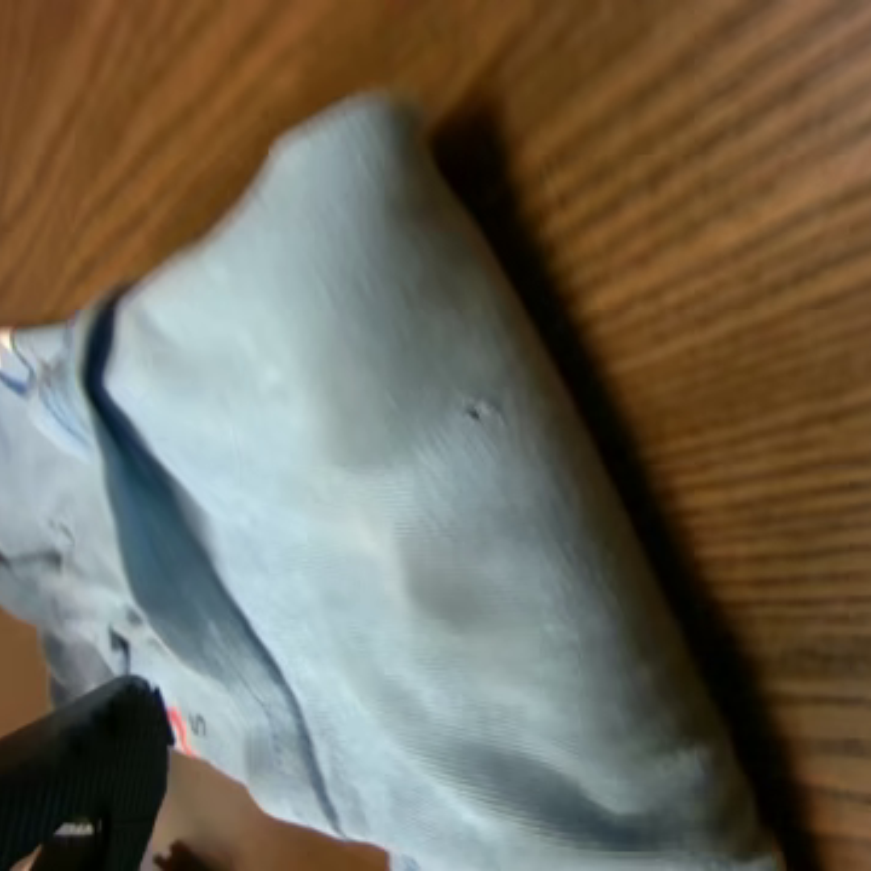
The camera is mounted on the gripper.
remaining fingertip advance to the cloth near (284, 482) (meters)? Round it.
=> 0.05 m
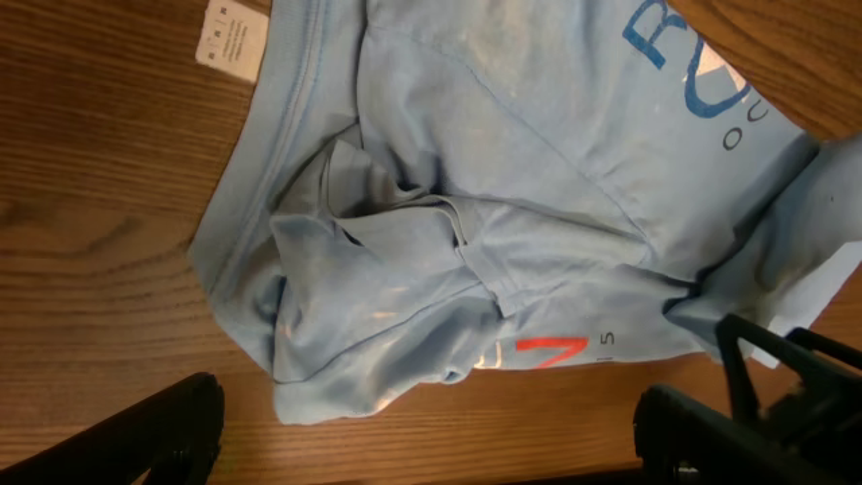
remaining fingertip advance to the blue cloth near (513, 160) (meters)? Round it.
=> 0.16 m
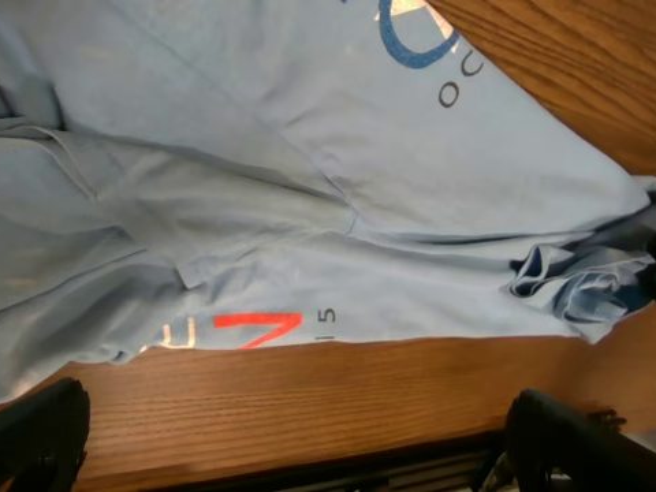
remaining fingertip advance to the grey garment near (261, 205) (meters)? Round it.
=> 0.14 m
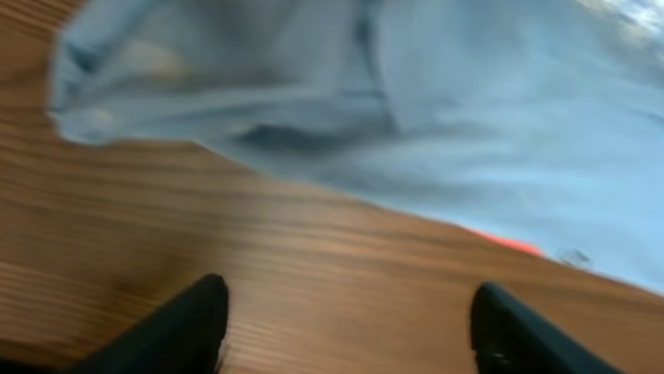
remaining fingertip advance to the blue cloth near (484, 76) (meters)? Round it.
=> 0.08 m
